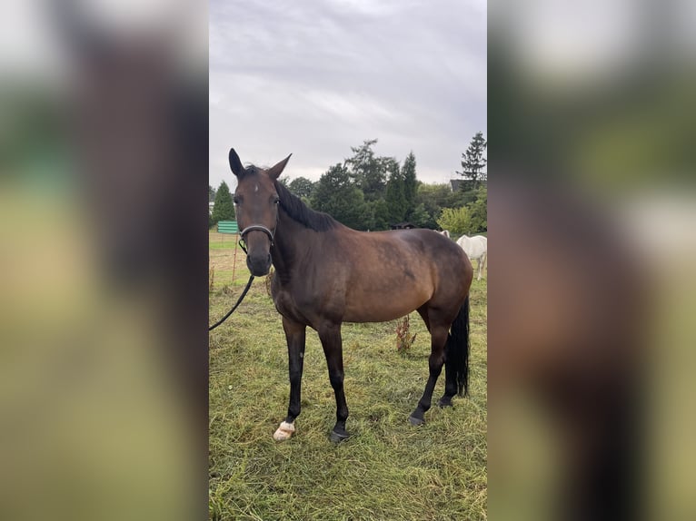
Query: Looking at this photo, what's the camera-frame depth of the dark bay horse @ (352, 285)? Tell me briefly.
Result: Maybe 2.71 metres.
